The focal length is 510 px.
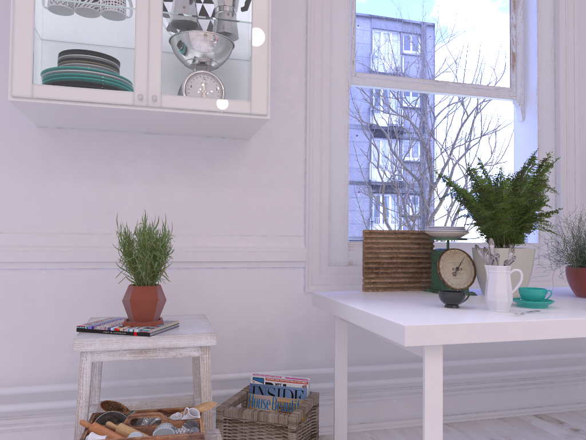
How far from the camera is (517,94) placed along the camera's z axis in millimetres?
2659

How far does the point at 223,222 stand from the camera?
211 centimetres

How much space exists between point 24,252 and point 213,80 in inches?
37.6

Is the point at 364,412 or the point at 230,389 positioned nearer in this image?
the point at 230,389

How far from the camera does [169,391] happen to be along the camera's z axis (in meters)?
2.03

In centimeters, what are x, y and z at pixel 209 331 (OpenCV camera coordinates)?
(-25, 34, 155)

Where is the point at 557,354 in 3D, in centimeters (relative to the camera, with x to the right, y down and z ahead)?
(128, 65, 245)

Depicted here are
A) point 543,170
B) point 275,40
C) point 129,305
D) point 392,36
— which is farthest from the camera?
point 392,36

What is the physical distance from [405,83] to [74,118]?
1.53m

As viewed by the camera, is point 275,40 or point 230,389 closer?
point 230,389

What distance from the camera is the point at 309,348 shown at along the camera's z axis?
219 centimetres

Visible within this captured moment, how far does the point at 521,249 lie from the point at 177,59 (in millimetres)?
1352

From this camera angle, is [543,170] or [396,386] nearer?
[543,170]

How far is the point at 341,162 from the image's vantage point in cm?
229

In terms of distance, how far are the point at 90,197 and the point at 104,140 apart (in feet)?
0.76

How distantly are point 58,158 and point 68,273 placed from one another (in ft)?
1.45

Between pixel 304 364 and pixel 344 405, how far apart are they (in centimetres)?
34

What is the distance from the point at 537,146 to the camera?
8.45 feet

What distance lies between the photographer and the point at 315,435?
179 cm

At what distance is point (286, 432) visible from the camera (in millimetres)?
1577

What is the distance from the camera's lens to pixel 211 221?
209cm

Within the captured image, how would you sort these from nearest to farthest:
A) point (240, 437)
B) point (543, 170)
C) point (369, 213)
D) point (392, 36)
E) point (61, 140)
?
point (240, 437) < point (543, 170) < point (61, 140) < point (392, 36) < point (369, 213)

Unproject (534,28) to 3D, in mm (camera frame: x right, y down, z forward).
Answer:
(1240, -981, 2609)
